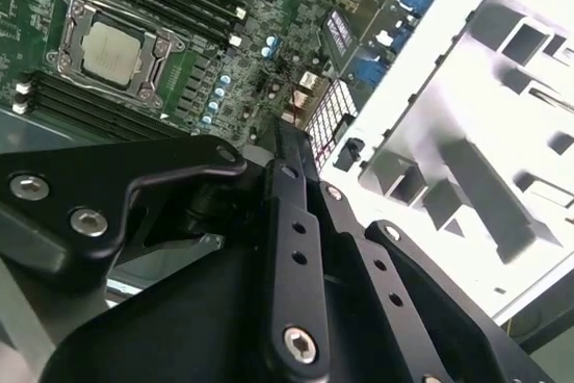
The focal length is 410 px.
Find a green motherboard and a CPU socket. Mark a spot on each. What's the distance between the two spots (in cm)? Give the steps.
Green motherboard: at (108, 27), depth ≈ 32.1 cm
CPU socket: at (113, 52), depth ≈ 33.1 cm
Gap in the image plane ≈ 1.7 cm
Depth gap = 33.1 − 32.1 = 1.0 cm
Total distance = √(gap in the image plane² + depth gap²) = √(1.7² + 1.0²) = 2.0 cm
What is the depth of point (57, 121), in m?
0.37
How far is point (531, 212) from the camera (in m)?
0.30
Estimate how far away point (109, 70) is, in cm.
33.9
